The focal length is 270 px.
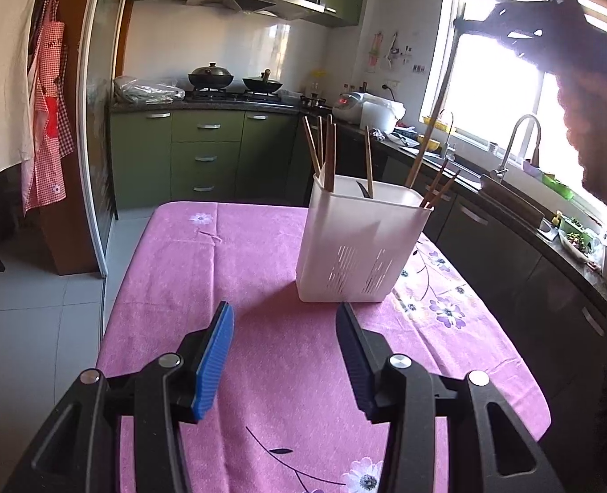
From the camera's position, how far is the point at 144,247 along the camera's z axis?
0.37 metres

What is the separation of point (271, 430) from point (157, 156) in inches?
67.23

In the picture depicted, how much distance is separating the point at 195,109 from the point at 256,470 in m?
1.73

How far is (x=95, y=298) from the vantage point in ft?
3.32

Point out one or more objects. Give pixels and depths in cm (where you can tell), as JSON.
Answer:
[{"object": "sink", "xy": [469, 176]}, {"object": "pink flowered tablecloth", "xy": [242, 271], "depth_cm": 38.0}, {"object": "white slotted utensil holder", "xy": [360, 244], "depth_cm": 30.9}]

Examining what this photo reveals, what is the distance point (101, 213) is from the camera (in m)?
1.17

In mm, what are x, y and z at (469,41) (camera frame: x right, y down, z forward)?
(1103, -1294, 1134)

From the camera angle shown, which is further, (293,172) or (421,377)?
(293,172)

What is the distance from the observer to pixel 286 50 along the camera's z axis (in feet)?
6.25

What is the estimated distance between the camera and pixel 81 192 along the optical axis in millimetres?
866

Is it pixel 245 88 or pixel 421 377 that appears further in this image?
pixel 245 88

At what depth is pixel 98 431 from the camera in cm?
4.3

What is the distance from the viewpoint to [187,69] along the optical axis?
161.4cm

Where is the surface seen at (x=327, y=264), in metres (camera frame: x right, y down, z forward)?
(0.029, 0.021, 0.320)

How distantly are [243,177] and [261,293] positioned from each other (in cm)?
164.8

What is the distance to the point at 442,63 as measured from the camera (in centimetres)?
135.2

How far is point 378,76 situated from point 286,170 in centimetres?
103.2

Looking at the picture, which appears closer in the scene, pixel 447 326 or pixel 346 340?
pixel 346 340
